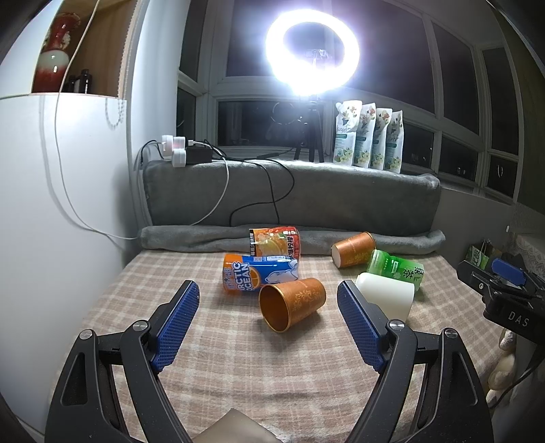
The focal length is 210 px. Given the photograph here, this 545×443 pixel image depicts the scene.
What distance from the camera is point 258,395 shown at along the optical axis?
18.1 centimetres

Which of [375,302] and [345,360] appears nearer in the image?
[345,360]

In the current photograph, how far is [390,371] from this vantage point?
4.8 centimetres

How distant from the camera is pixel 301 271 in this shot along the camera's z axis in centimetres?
42.2

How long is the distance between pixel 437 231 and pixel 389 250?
0.206 m

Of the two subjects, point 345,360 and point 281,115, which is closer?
point 345,360

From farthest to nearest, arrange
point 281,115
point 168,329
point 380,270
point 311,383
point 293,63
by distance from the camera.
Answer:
point 281,115 → point 293,63 → point 380,270 → point 311,383 → point 168,329

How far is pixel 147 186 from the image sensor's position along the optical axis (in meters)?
0.470

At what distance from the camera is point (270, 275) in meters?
0.329

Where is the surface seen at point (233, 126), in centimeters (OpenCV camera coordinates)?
(-21.5, -60.8, 115.1)

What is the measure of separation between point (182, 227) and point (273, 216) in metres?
0.221

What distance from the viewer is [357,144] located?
615 mm

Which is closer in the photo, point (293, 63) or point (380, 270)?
point (380, 270)

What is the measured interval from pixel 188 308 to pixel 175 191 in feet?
1.456

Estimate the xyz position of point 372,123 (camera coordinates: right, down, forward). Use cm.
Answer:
(33.4, -33.3, 55.5)

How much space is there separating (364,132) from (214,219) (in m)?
0.541

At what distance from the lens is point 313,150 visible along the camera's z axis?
54.1 centimetres

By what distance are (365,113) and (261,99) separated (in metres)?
0.697

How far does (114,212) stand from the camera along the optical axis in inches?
16.36

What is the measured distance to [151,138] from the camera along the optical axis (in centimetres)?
53.6

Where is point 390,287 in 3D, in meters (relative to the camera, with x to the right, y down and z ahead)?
(0.179, 0.089, 0.263)

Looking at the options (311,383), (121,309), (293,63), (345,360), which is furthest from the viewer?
(293,63)

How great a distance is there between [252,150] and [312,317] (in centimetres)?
109.3
